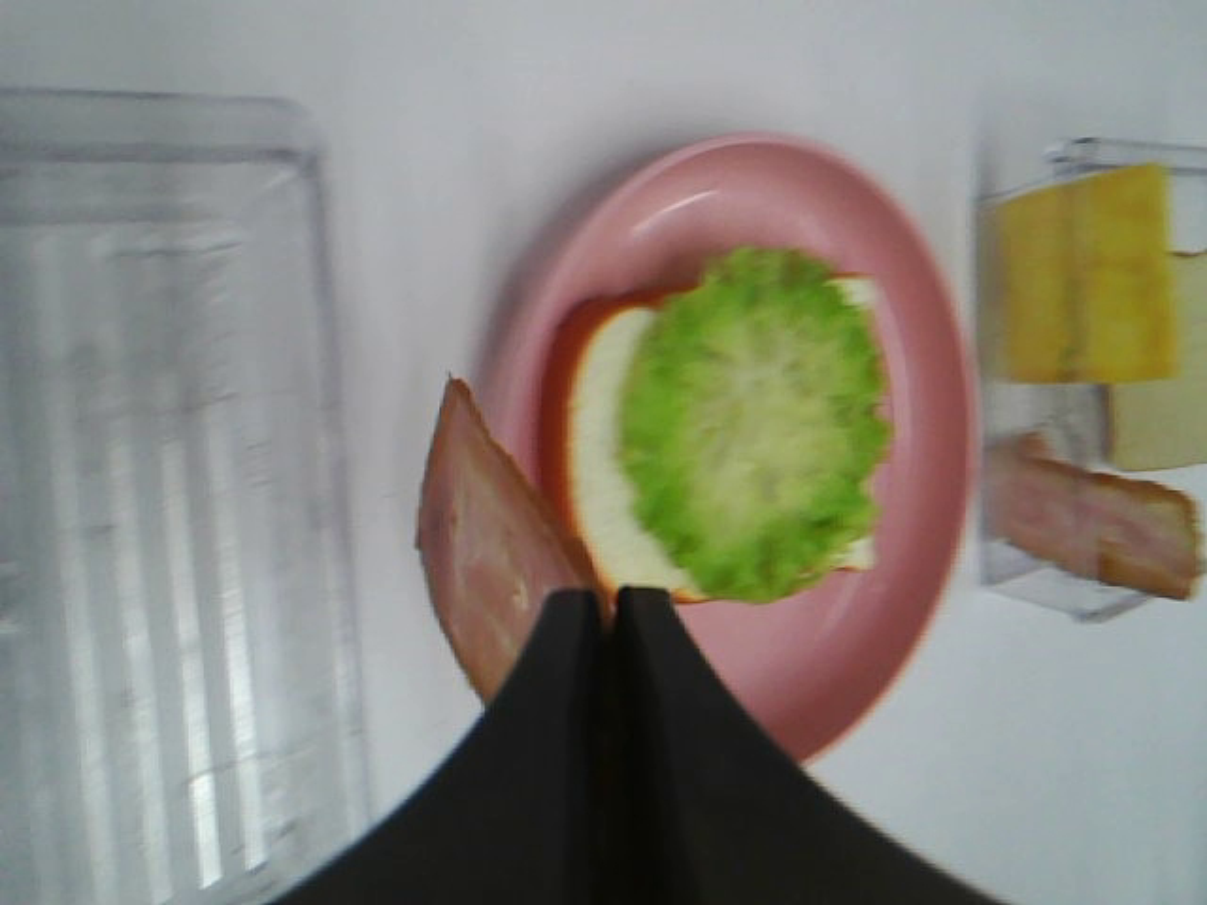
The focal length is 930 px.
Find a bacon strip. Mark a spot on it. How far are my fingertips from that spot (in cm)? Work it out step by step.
Where the fingertips would meet: pixel (599, 656), depth ≈ 12.1 cm
Bacon strip: pixel (1113, 528), depth ≈ 36.8 cm
Ahead = object depth - fingertip depth = 36.8 - 12.1 = 24.7 cm
Right of the fingertips ≈ 20.1 cm
Down from the fingertips ≈ 1.4 cm
Straight-line distance = sqrt(ahead^2 + right^2 + down^2) = sqrt(24.7^2 + 20.1^2 + 1.4^2) = 31.9 cm
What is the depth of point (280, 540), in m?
0.247
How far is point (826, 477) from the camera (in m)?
0.323
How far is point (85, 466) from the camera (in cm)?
22.2
